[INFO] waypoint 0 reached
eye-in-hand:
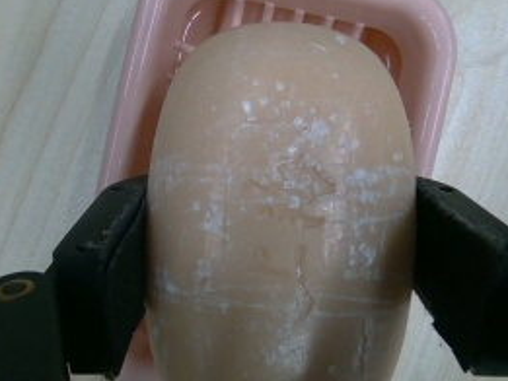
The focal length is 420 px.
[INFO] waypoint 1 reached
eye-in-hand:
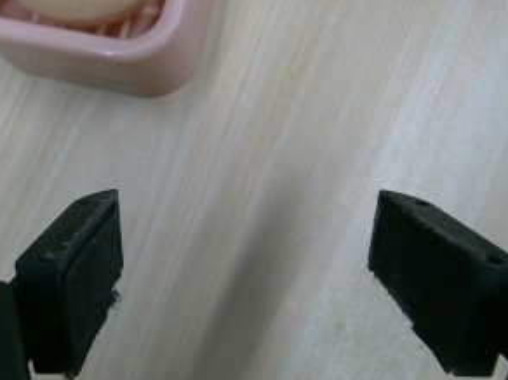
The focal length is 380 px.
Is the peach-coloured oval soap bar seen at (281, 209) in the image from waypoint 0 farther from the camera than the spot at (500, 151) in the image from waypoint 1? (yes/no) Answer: No.
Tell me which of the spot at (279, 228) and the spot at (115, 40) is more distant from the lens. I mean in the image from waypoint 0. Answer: The spot at (115, 40).
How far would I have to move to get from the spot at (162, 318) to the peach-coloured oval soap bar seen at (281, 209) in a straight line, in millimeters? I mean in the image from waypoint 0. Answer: 31 millimetres.
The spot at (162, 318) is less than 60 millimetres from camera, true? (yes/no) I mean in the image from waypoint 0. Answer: No.
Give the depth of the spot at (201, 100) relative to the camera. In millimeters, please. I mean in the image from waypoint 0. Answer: 79 millimetres.
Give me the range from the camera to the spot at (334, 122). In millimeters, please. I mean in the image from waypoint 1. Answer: 153 millimetres.
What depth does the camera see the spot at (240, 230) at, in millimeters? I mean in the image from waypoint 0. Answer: 75 millimetres.
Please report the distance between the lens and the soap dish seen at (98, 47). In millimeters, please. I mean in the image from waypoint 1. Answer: 117 millimetres.
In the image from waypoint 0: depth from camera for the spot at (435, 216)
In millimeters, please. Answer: 84 millimetres.
